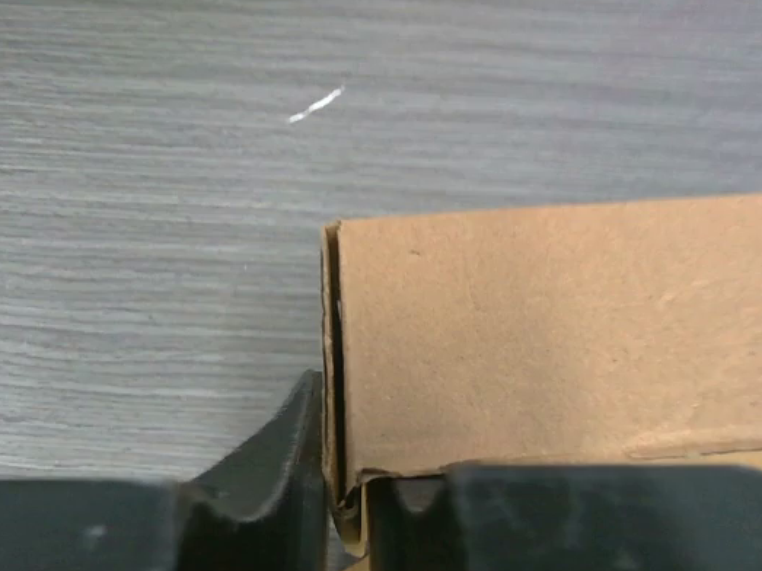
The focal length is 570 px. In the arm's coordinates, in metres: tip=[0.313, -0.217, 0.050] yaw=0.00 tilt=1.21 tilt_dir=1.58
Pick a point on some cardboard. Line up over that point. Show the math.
Cardboard: at (635, 332)
Spot straight below the gripper: (346, 392)
Gap right in the picture ≈ 0.047 m
Gap up in the picture ≈ -0.004 m
Picture right, in the arm's axes = (cos(yaw), sin(yaw)) = (cos(0.00), sin(0.00)) = (1.000, 0.000)
Picture up, in the arm's axes = (-sin(yaw), cos(yaw)) = (0.000, 1.000)
Move = gap right × picture right + gap up × picture up = 0.047 × (1.000, 0.000) + (-0.004) × (0.000, 1.000) = (0.047, -0.004) m
New position = tip + move = (0.313, -0.217) + (0.047, -0.004) = (0.360, -0.221) m
Length of the move = √(0.047² + (-0.004)²) = 0.047 m
Lined up before moving (within 0.02 m)? 0.047 ≥ 0.02, so no
